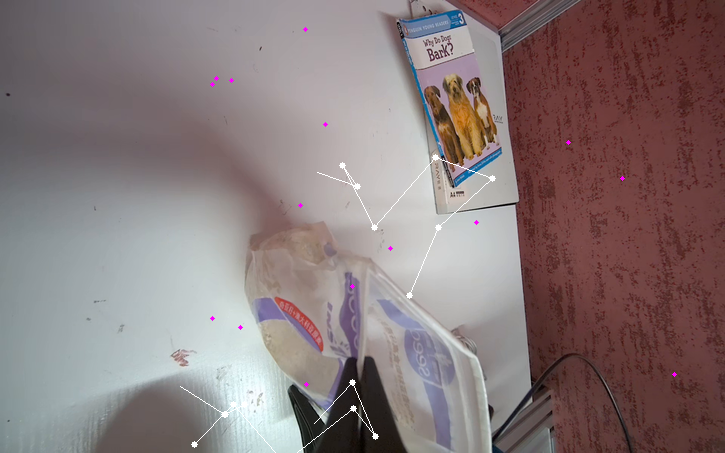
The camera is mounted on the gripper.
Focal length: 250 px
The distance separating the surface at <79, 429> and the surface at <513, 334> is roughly five hundred eighty-four millimetres.
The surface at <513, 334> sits four hundred eighty-six millimetres from the camera.
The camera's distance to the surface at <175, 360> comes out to two hundred sixteen millimetres.
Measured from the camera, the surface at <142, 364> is two hundred five millimetres away.
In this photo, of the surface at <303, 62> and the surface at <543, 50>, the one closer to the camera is the surface at <303, 62>.
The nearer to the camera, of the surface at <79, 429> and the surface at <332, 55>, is the surface at <79, 429>.
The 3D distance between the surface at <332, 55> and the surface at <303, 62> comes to forty-four millimetres.
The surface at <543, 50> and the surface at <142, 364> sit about seven hundred ninety-one millimetres from each other.
